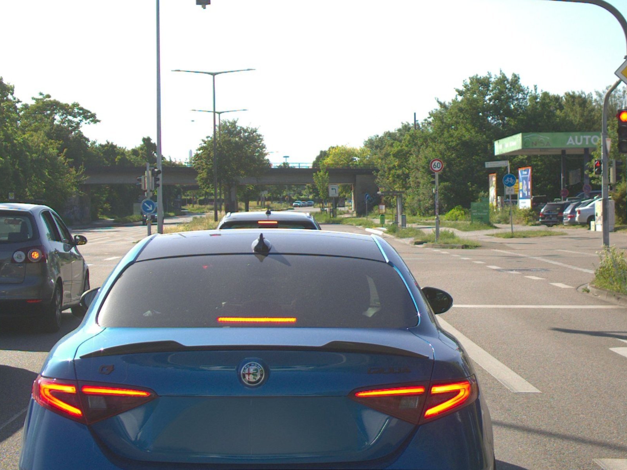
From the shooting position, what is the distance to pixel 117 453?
15.2ft

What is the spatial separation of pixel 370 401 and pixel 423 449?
0.81 feet

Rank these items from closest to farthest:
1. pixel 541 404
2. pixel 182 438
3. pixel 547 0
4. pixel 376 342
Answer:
pixel 182 438, pixel 376 342, pixel 541 404, pixel 547 0

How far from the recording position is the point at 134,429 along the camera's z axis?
15.2 ft

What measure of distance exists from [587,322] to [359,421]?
14.4 meters

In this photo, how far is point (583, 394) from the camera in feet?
37.0

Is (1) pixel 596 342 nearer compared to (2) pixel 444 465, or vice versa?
(2) pixel 444 465

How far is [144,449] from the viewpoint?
4.63 meters

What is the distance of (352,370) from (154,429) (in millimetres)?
715

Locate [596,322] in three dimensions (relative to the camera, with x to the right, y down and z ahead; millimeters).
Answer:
(3910, 1205, 18543)

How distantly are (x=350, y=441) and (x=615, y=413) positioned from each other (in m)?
6.14

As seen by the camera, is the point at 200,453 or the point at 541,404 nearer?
the point at 200,453

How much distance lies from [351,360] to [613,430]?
17.5ft

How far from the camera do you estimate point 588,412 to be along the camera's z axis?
33.8 feet

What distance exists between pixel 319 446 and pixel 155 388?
59 cm

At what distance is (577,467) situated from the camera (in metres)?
8.19

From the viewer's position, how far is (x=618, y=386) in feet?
38.7

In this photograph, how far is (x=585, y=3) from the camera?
24.7 meters

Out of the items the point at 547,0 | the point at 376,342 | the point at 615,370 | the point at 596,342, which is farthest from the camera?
the point at 547,0

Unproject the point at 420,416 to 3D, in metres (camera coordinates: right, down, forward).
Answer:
(0.37, 0.62, 4.60)

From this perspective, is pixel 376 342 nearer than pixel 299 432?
No

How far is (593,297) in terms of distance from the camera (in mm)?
23362

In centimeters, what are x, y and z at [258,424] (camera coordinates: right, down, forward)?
(-19, 64, 458)
